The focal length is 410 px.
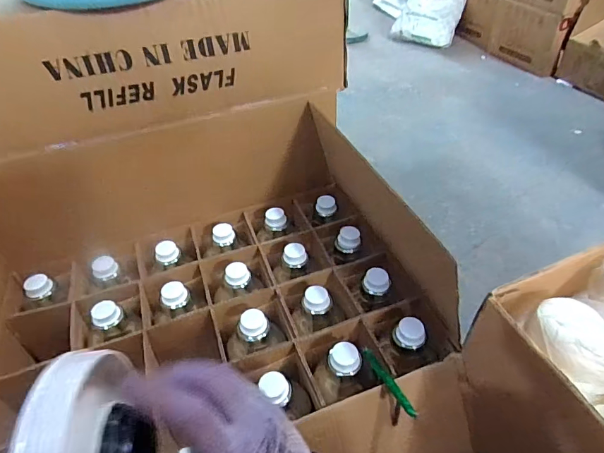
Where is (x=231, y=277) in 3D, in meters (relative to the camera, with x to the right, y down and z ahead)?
(-0.127, 0.092, 0.739)

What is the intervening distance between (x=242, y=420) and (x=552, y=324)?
38.8 centimetres

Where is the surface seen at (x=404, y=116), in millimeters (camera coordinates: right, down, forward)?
(443, -477, 1777)

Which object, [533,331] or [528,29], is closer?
[533,331]

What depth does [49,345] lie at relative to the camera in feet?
2.420

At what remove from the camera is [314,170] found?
886mm

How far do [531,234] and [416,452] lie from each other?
1.130 metres

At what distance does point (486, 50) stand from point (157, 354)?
6.677 feet

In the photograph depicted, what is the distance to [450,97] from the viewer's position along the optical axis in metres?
1.969

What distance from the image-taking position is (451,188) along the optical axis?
5.173 ft

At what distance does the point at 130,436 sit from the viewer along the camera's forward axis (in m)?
0.233

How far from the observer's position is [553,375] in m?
0.447

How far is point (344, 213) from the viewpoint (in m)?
0.909

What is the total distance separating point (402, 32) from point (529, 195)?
1.003 m

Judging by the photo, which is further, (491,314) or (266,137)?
(266,137)

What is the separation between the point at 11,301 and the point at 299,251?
1.710 ft

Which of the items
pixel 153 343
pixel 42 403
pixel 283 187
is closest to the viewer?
pixel 42 403

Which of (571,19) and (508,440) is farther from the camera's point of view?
(571,19)

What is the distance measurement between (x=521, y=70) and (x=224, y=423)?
6.889 feet

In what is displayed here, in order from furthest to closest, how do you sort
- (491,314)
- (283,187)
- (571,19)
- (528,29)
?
(528,29)
(571,19)
(283,187)
(491,314)

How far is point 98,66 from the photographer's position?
59.1cm

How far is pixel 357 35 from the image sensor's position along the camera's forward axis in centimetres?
204.4

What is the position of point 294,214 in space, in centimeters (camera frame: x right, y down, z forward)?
(-1.7, -2.6, 93.1)
